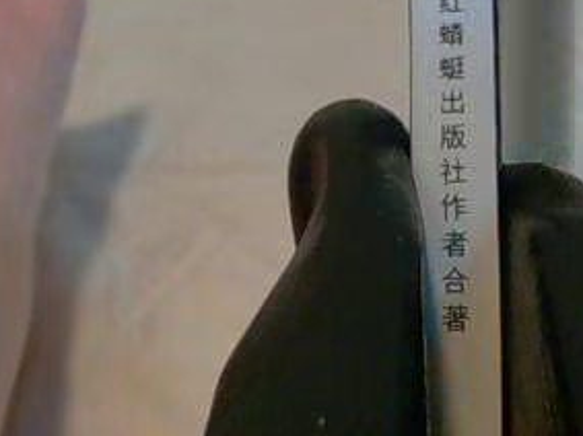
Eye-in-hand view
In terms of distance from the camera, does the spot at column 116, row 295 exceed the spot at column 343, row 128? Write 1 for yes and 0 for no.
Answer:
1
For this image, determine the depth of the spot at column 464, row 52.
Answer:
3.2 inches.
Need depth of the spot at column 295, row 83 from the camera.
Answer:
19.4 inches.
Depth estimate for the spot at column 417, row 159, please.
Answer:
3.2 inches.
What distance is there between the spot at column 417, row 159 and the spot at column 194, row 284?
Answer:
12.2 inches.
